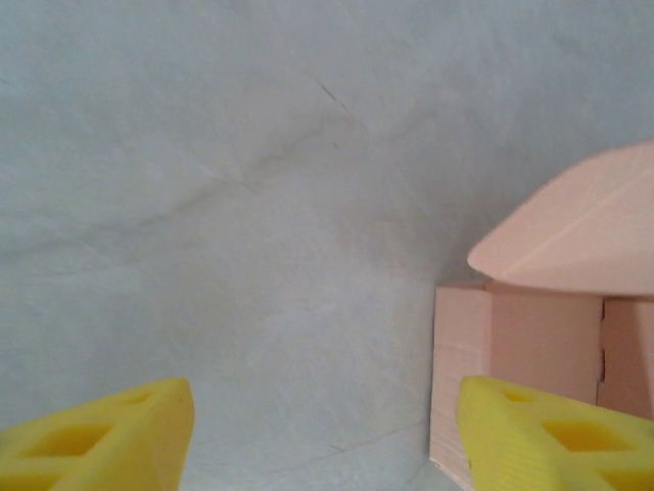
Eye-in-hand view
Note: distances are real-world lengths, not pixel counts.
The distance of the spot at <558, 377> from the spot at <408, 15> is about twenty-five centimetres.
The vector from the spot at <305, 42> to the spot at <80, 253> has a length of fifteen centimetres.
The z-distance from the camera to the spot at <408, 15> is twenty-four centimetres.
